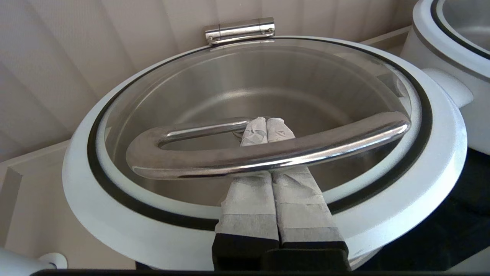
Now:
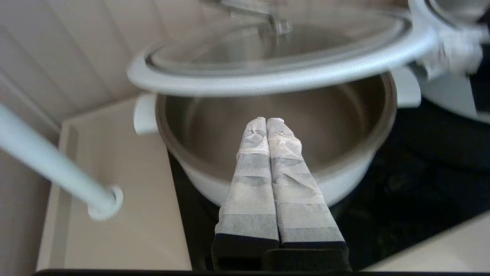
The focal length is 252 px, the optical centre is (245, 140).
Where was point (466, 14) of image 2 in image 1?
[474, 33]
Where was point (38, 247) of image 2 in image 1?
out of view
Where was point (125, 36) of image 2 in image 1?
[77, 59]
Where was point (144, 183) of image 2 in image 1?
[96, 247]
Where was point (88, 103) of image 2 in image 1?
[34, 138]
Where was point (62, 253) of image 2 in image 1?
out of view
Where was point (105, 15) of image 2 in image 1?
[48, 35]
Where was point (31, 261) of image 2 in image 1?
out of view
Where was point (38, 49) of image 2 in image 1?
out of view
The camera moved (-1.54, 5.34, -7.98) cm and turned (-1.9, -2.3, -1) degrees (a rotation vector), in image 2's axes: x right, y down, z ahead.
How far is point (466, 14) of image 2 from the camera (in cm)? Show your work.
In image 1: (474, 33)
Lens distortion: small
Corrected for the turn = (474, 33) rotated by (1.9, 2.3, 1) degrees = (499, 23)
Shift in x = 499 - 466 = 33 px
Pixels from centre = 499 - 245 = 254 px
Depth = (focal length · move right - pixels from centre · move ahead) / shift = (252 · (-1.54) - 254 · (-7.98)) / 33 = (-388.08 - (-2026.92)) / 33 = 1638.84 / 33 = 49.7 cm
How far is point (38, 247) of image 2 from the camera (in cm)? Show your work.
In image 1: out of view, so can't triangulate
Depth ≈ 36.7 cm
